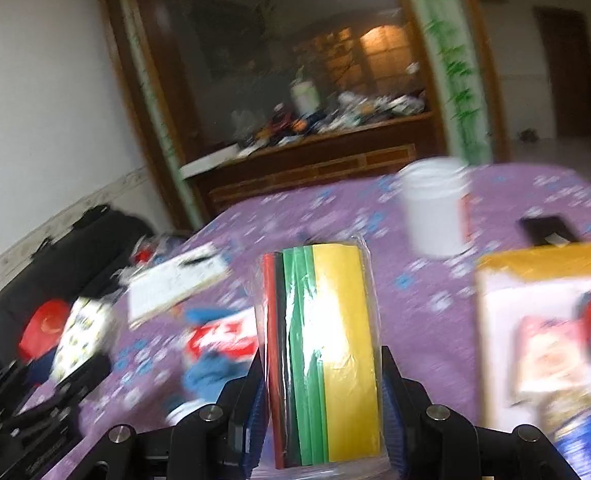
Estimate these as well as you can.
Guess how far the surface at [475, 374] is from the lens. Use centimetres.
roughly 19.0 cm
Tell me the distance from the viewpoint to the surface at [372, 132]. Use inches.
roughly 45.2 in
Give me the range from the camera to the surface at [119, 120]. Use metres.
roughly 1.656 m
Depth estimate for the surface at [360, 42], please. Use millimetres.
roughly 1135 mm
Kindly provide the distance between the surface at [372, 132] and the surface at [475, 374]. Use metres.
roughly 1.102 m
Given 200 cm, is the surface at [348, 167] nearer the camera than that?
yes
